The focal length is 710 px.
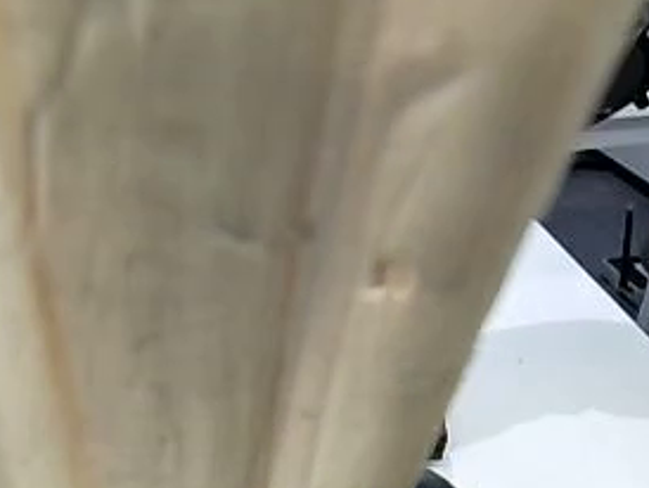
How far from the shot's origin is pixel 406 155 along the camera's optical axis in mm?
44

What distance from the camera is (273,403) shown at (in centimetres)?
5.2

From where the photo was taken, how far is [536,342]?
0.436 metres

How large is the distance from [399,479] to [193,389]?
2.0 cm

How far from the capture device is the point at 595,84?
4.4cm

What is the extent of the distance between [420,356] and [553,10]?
22mm

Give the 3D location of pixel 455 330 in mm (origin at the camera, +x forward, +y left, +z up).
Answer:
(52, -9, -6)

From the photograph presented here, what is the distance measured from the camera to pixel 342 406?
0.175 ft

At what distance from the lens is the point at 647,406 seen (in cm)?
38.4

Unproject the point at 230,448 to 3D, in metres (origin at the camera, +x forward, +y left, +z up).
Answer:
(0.053, 0.007, -0.015)

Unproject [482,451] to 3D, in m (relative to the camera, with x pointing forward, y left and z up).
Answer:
(0.344, -0.072, -0.096)

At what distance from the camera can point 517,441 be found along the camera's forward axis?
35.2cm

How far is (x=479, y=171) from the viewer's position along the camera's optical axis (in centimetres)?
4.5

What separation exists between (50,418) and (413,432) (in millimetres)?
27

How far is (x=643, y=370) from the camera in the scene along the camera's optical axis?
0.414m
